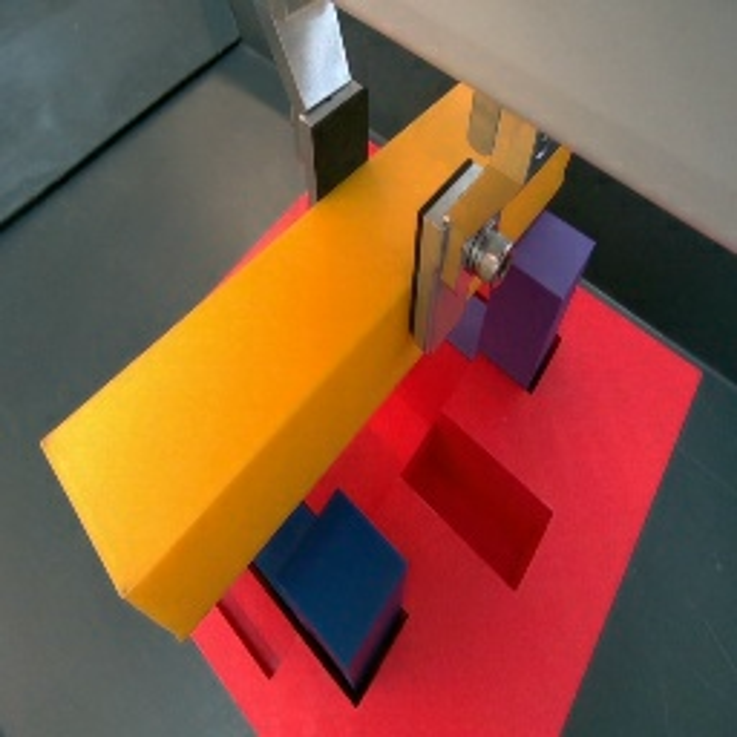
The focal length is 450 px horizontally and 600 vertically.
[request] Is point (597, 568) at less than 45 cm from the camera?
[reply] yes
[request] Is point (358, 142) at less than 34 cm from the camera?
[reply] yes
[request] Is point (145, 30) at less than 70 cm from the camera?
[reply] yes
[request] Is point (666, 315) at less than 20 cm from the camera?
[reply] no
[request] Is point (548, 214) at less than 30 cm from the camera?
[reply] yes
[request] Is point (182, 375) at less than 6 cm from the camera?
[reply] no
